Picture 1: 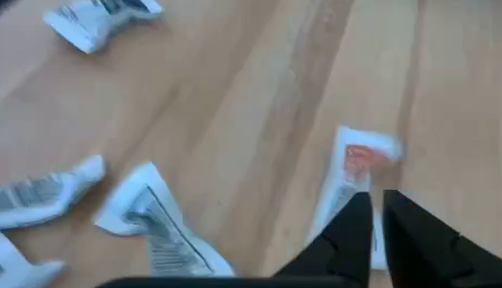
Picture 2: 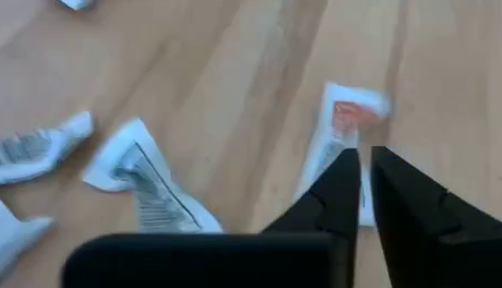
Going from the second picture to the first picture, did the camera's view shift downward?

no

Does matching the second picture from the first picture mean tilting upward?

no

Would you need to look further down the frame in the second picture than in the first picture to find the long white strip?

no

